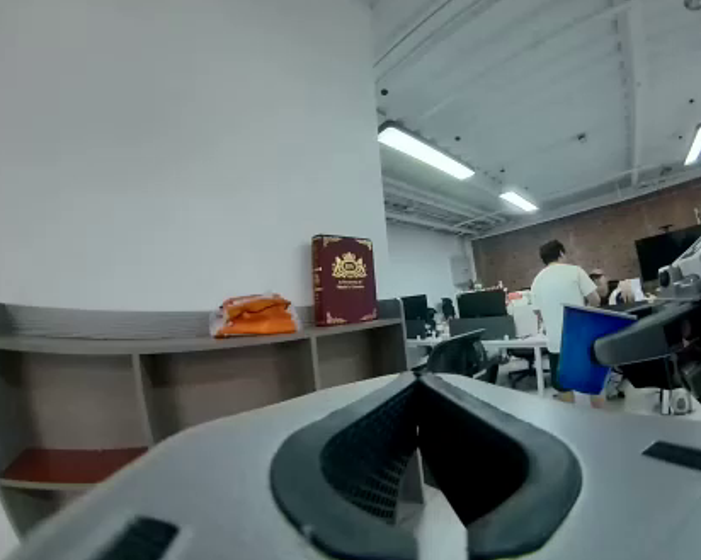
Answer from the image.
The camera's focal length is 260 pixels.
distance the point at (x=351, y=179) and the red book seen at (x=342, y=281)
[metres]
0.360
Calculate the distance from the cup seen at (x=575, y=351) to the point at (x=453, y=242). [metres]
4.711
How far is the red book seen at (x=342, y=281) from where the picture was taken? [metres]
0.650
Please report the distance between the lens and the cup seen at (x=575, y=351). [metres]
0.163
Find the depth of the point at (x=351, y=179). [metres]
0.799
